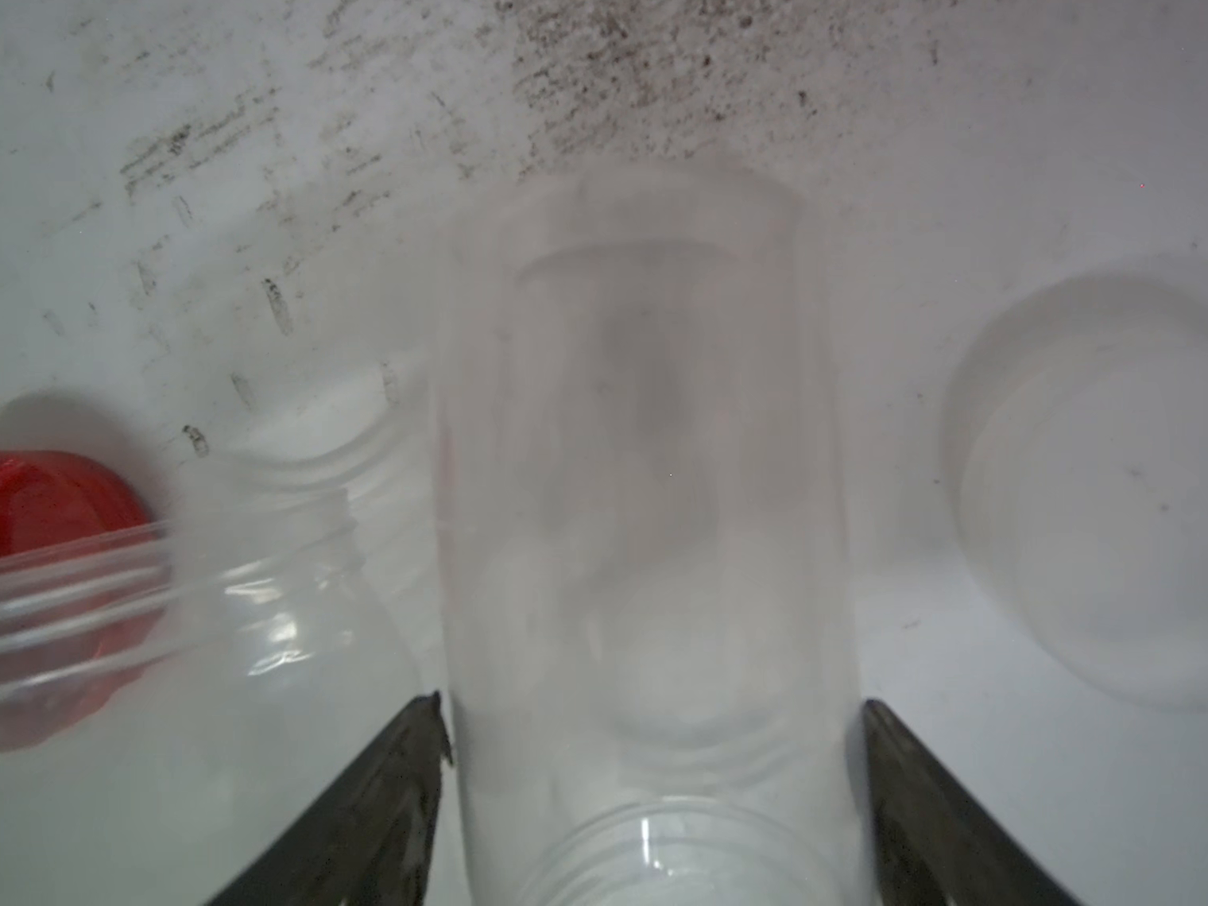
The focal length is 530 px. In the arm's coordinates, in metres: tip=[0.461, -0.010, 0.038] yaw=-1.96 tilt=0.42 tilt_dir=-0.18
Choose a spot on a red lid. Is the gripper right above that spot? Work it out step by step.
Red lid: at (17, 506)
Where the gripper would land: (660, 650)
Gap right in the picture ≈ -0.159 m
Gap up in the picture ≈ 0.029 m
Picture right, in the arm's axes = (cos(yaw), sin(yaw)) = (cos(-1.96), sin(-1.96)) = (-0.379, -0.925)
Picture up, in the arm's axes = (-sin(yaw), cos(yaw)) = (0.925, -0.379)
Move = gap right * picture right + gap up * picture up = -0.159 * (-0.379, -0.925) + 0.029 * (0.925, -0.379) = (0.087, 0.136) m
Goal = tip + move = (0.461, -0.010) + (0.087, 0.136) = (0.548, 0.126) m
Length of the move = sqrt(0.087^2 + 0.136^2) = 0.161 m
Lined up (within 0.02 m)? 0.161 >= 0.02, so no
